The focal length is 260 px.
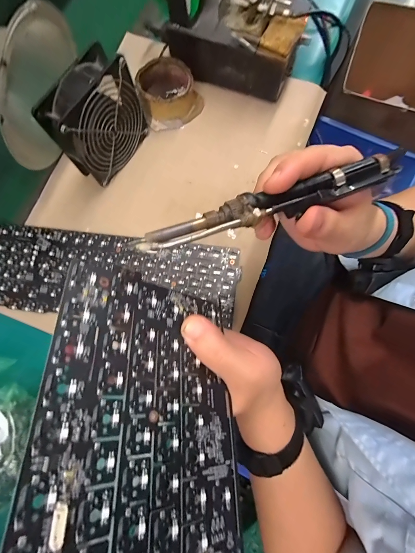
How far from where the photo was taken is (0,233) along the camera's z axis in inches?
14.57

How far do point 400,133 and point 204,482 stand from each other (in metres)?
1.173

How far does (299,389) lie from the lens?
11.23 inches

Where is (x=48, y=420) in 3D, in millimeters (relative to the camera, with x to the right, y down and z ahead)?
(-73, 66, 117)

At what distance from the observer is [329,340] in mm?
335

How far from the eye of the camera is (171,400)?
0.160 metres

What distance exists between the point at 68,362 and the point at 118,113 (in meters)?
0.323

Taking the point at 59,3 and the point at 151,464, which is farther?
the point at 59,3

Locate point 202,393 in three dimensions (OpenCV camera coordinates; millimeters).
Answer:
(-4, 81, 176)

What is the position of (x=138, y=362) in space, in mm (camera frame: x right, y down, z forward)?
(-42, 52, 155)

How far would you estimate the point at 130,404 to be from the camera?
0.143 meters

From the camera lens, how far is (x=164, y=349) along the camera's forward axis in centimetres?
17.1

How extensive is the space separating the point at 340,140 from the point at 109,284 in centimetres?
105.0

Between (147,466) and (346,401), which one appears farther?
(346,401)

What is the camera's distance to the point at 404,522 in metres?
0.181

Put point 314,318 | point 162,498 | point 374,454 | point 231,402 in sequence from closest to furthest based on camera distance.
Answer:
point 162,498, point 231,402, point 374,454, point 314,318

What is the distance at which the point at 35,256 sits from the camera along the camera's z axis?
0.364 metres

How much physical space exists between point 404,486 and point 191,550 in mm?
156

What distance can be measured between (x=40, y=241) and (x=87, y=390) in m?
0.315

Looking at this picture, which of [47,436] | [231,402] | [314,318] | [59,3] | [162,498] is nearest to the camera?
[47,436]

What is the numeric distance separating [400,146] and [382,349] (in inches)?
38.80

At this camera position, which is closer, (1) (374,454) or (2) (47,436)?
(2) (47,436)

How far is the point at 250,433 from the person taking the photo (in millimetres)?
243
